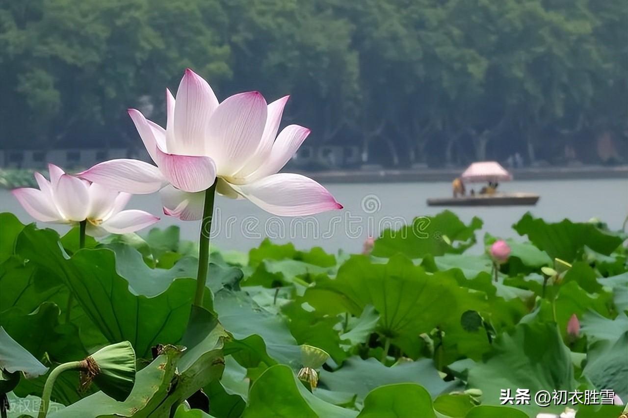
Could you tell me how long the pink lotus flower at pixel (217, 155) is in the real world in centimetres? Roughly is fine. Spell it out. twenty-six centimetres
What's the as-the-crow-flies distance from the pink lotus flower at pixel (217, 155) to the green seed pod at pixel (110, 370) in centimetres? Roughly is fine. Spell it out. twenty-four centimetres
